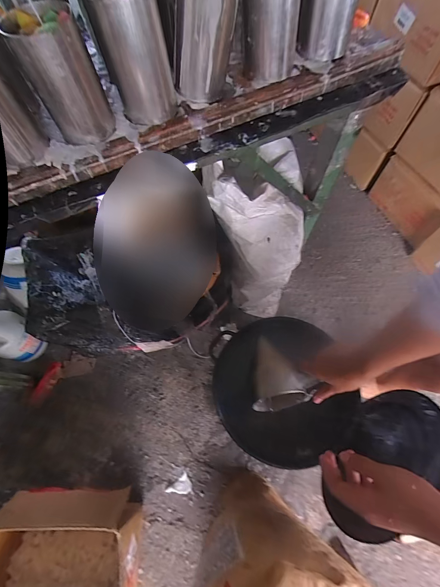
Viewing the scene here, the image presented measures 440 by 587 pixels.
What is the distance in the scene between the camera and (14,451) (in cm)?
90.4

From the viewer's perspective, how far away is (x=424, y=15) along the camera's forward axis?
85.2 centimetres

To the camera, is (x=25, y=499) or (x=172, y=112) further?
(x=25, y=499)

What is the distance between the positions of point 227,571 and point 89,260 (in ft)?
2.520

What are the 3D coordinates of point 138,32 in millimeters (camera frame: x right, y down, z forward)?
(-89, -284, 297)

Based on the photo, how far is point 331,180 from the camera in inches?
24.52

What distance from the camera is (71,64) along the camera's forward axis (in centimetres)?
29.5

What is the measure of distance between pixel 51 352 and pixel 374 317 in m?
1.238

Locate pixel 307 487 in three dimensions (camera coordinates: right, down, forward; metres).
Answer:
(0.269, 0.599, 0.832)

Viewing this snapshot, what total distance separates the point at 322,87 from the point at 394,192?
0.939 m

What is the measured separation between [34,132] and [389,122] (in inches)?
47.01

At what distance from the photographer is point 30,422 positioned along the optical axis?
93.3 cm

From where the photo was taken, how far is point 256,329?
71.9 centimetres

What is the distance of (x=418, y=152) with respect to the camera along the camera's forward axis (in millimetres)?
1006

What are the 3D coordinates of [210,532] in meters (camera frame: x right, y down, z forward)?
(-0.023, 0.585, 0.654)

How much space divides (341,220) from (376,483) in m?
1.096

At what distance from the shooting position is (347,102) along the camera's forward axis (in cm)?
42.3

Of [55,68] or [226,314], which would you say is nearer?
[55,68]

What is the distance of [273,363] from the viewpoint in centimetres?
61.8

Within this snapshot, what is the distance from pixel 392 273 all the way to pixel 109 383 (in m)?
1.188

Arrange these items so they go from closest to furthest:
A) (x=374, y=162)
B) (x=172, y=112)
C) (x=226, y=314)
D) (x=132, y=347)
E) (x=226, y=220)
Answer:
(x=172, y=112), (x=226, y=220), (x=132, y=347), (x=226, y=314), (x=374, y=162)

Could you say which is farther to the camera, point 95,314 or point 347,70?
point 95,314

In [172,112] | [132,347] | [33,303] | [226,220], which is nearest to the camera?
[172,112]
